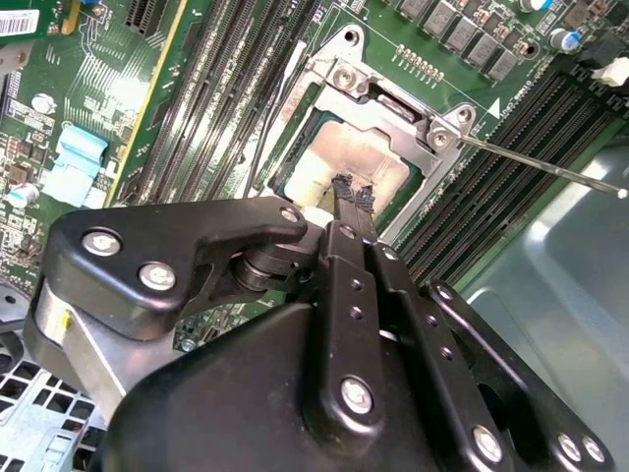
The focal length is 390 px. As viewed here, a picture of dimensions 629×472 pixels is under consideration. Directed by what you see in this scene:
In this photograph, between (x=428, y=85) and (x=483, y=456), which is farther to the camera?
(x=428, y=85)

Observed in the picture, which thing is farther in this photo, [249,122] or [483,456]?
[249,122]

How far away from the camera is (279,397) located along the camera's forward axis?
6.3 centimetres

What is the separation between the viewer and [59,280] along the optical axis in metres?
0.067

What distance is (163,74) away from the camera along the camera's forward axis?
125mm

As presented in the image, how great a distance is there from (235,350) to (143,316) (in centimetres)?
1.6

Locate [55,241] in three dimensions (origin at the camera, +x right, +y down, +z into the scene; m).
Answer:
(-0.044, 0.001, 0.066)

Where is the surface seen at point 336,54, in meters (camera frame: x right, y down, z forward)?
(0.009, -0.067, 0.145)

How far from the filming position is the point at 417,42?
14.5cm

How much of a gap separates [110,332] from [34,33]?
0.342ft

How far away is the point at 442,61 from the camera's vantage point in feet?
0.487

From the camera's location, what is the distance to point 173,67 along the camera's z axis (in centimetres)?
13.1

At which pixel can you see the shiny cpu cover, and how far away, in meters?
(389, 93), 0.152 meters

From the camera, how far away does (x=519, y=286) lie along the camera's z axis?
7.04 inches

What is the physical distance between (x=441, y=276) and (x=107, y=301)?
16.9 centimetres

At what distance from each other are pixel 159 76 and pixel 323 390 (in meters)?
0.109

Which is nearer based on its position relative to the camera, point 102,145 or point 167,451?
point 167,451

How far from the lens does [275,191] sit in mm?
169
